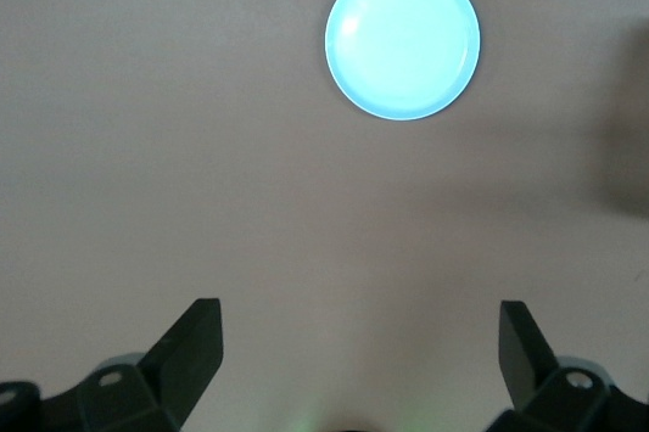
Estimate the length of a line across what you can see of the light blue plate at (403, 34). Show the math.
Actual size ≈ 18.5 cm
Opposite edges: (326, 41), (479, 41)
Size in pixels = 479 - 326 = 153 px
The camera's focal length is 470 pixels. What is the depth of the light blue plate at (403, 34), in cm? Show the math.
Depth = focal length * actual size / size in pixels = 470 * 18.5 / 153 = 56.8 cm
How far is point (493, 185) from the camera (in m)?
0.618
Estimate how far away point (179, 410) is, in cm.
12.0
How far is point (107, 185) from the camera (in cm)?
62.1
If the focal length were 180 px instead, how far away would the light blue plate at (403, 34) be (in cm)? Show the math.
Depth = focal length * actual size / size in pixels = 180 * 18.5 / 153 = 21.8 cm
